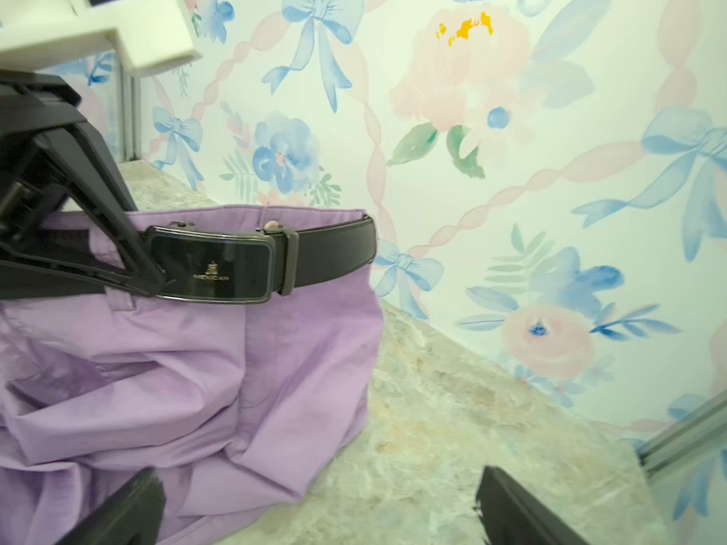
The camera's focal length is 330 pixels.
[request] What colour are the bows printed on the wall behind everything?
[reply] The printed bows are light blue.
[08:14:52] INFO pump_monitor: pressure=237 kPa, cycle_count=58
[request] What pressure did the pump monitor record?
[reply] 237 kPa
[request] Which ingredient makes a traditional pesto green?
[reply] Fresh basil
[request] I need to know whether the buckle at pixel [211, 268] is less than 8.7 centimetres from the hand's fingertips. Reply YES or NO.
[reply] NO
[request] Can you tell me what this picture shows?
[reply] A robotic or hand-held gripper is at a purple garment with a black belt, on a mottled beige surface in front of a floral patterned wall.
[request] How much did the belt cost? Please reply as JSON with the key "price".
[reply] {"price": "can't tell from the photo"}
[request] Is the pointing axis of your fingers within 3.7 centimetres of the belt at pixel [330, 245]? Reply YES or NO.
[reply] YES
